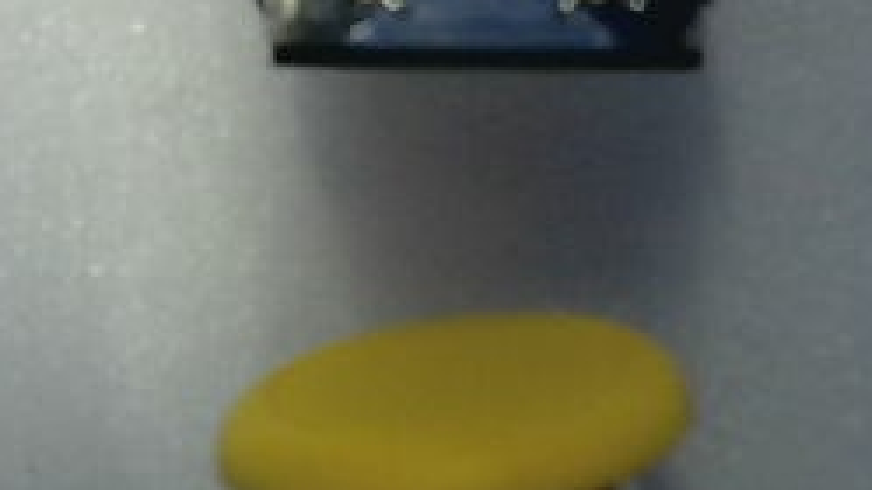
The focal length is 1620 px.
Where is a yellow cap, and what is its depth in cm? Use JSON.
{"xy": [457, 418], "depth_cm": 13.5}
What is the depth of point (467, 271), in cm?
15.3
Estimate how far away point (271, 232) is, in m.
0.15
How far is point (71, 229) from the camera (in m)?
0.15
